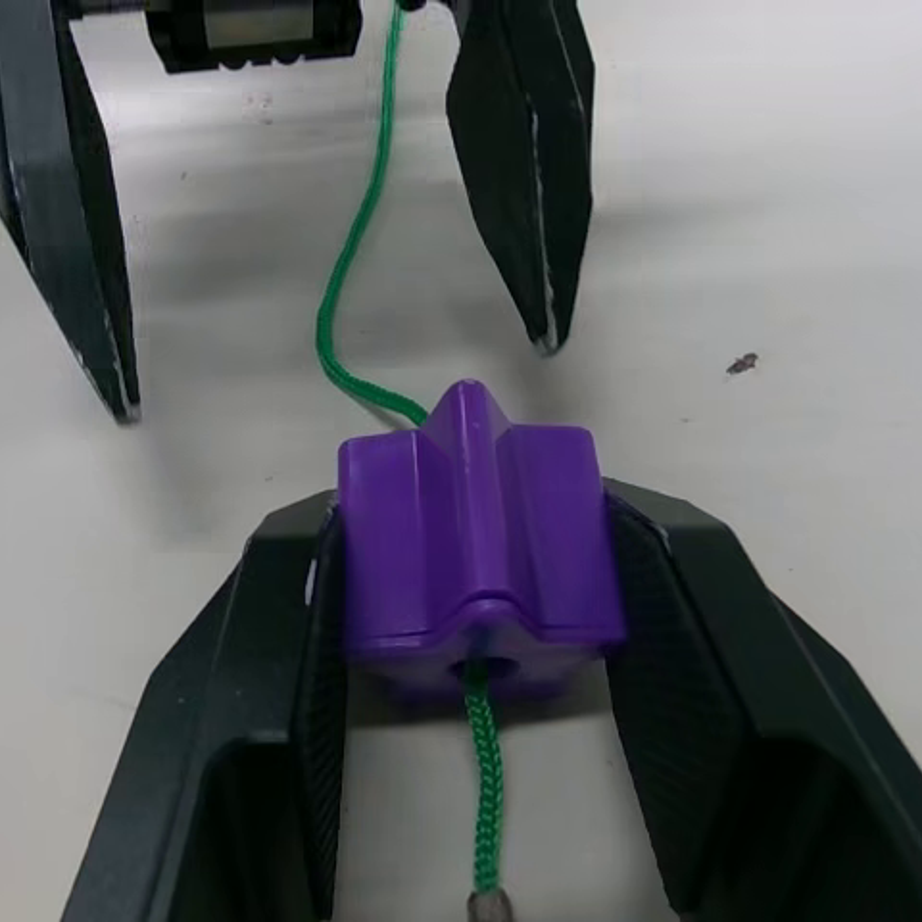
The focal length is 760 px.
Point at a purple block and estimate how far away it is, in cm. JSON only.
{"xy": [479, 556], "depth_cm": 7.3}
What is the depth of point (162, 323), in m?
0.134
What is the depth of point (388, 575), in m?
0.080
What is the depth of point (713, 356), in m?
0.130
